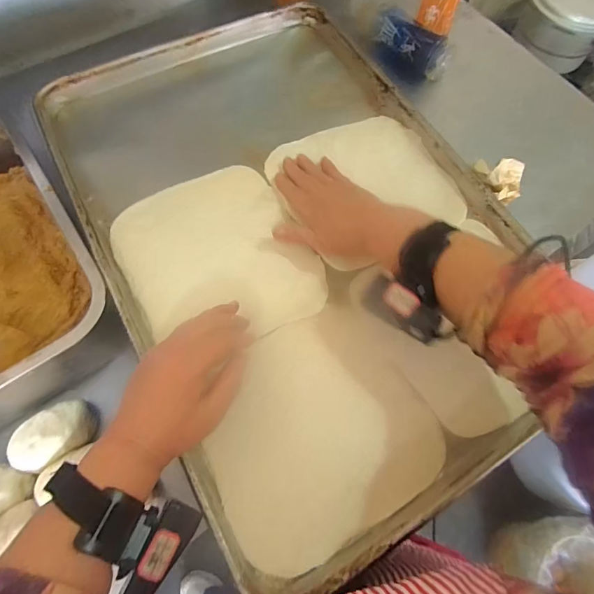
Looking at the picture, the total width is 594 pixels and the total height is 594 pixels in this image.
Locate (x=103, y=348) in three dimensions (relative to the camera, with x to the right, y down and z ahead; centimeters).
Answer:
(-24.2, 6.2, 52.3)

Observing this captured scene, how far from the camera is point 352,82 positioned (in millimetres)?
513

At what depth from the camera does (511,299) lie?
27.6 centimetres

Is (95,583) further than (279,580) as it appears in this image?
No

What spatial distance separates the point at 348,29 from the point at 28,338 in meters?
0.734

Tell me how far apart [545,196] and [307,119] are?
39.6 cm

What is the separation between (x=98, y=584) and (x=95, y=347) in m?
0.291

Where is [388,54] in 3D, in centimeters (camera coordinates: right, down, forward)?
(17.2, -45.3, 69.7)

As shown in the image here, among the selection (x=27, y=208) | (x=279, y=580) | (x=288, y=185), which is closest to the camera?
(x=279, y=580)

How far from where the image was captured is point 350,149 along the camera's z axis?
47.0 cm

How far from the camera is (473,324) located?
29.7 cm

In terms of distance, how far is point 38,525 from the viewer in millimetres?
278

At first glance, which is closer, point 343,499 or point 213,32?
point 343,499

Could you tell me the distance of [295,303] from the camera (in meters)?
0.412

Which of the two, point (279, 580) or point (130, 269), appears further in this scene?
point (130, 269)

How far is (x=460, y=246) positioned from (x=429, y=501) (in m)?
0.211

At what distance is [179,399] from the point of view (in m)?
0.314

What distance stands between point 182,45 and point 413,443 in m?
0.548

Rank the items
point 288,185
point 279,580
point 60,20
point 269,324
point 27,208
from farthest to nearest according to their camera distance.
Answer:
point 60,20 > point 27,208 > point 288,185 > point 269,324 > point 279,580

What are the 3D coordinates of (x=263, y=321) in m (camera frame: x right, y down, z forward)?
(-0.033, 0.022, 0.405)

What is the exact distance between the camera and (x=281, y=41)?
0.538 metres

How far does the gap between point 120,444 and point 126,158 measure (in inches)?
14.04

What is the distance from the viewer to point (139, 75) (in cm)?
50.5
